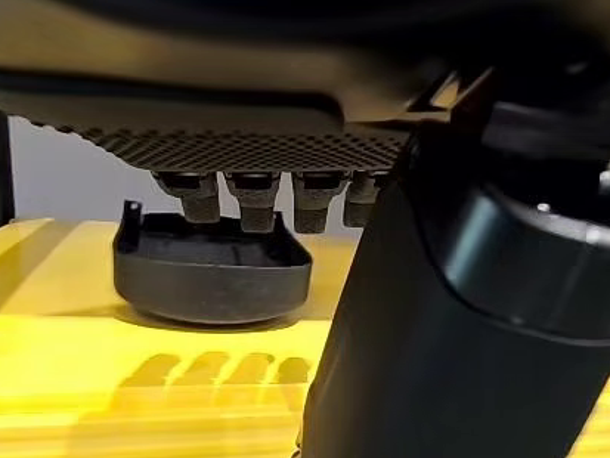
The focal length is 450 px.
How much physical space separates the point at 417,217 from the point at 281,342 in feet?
0.707

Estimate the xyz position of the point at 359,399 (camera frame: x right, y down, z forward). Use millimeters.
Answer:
(9, 27, 70)

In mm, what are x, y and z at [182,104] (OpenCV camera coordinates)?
(-17, -17, 62)

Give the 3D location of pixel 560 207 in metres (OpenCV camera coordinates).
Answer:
(0.031, -0.002, 0.057)

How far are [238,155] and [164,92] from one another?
0.029m

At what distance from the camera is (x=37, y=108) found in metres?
0.062

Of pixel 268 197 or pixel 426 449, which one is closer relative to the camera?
pixel 426 449

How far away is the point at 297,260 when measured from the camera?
0.316 metres

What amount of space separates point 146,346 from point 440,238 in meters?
0.212

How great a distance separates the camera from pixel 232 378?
210 mm

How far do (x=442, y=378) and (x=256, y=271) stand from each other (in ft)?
0.713

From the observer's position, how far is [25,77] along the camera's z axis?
56 mm

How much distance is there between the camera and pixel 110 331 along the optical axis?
245mm

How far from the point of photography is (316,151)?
0.274 ft

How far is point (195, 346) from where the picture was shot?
0.798 ft

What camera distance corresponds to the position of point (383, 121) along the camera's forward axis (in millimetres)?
70

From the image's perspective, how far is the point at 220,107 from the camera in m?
0.063

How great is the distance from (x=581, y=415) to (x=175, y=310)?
0.781 feet

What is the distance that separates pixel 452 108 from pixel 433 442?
0.048 metres

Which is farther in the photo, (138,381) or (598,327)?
(138,381)

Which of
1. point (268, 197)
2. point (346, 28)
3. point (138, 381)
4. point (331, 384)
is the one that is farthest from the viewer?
point (138, 381)

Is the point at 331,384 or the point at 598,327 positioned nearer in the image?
the point at 598,327

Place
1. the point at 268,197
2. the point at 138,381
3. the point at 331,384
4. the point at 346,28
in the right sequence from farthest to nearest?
the point at 138,381 → the point at 268,197 → the point at 331,384 → the point at 346,28
